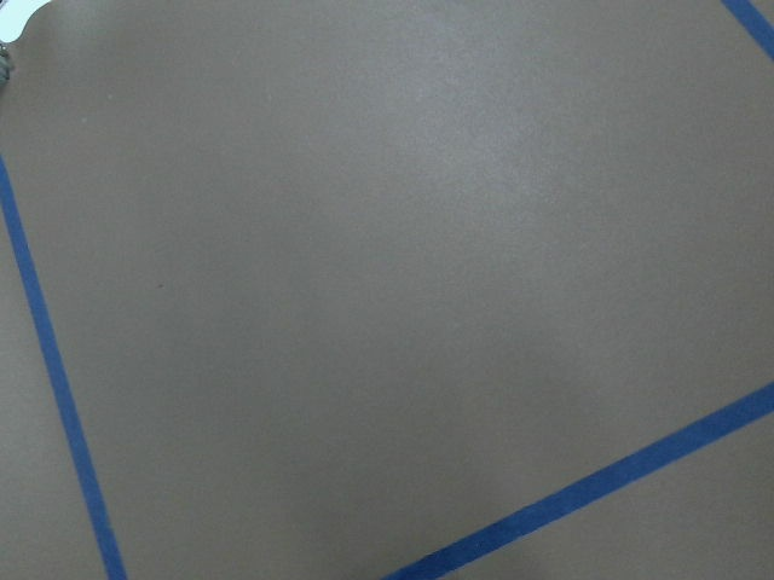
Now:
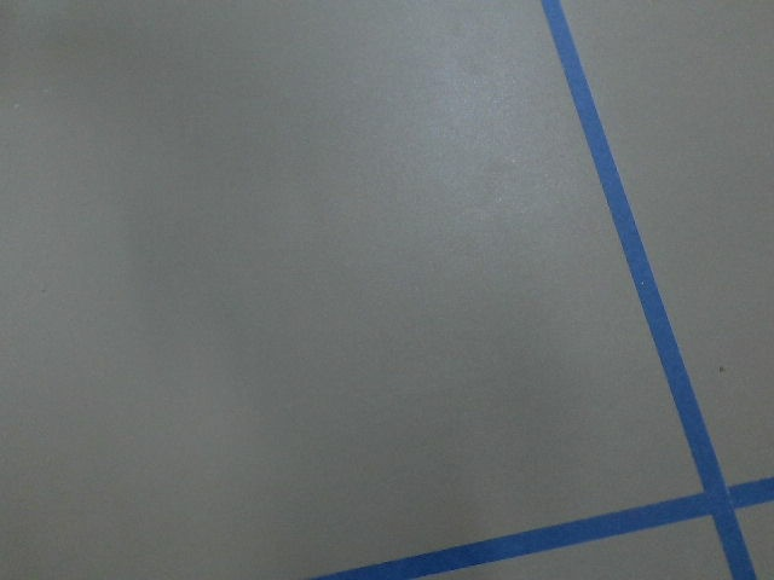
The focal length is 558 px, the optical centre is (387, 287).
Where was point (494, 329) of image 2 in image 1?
[655, 186]
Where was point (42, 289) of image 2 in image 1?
[157, 287]
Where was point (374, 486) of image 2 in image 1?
[578, 384]
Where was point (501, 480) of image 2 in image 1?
[719, 338]
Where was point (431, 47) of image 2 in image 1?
out of view
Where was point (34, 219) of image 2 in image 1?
[129, 222]
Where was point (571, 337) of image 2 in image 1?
[745, 169]
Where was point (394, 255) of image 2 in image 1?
[520, 145]
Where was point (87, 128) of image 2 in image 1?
[159, 121]
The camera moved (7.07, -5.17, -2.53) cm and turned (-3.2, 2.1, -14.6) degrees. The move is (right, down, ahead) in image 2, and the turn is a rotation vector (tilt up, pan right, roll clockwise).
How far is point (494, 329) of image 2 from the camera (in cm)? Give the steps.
Same point in image 1: (655, 186)
Lens distortion: small
With the camera's turn undone = (655, 186) rotated by (3.2, -2.1, 14.6) degrees = (653, 224)
Shift in x = 653 - 494 = 159 px
Pixels from centre = 653 - 387 = 266 px
Depth = (focal length × move right - pixels from centre × move ahead) / shift = (558 × 7.07 - 266 × (-2.53)) / 159 = (3945.06 - (-672.98)) / 159 = 4618.04 / 159 = 29.0 cm
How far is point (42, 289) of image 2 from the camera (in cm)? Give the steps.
Same point in image 1: (157, 287)
Lens distortion: small
With the camera's turn undone = (157, 287) rotated by (3.2, -2.1, 14.6) degrees = (143, 194)
Shift in x = 143 - 42 = 101 px
Pixels from centre = 143 - 387 = -244 px
Depth = (focal length × move right - pixels from centre × move ahead) / shift = (558 × 7.07 - (-244) × (-2.53)) / 101 = (3945.06 - 617.32) / 101 = 3327.74 / 101 = 32.9 cm
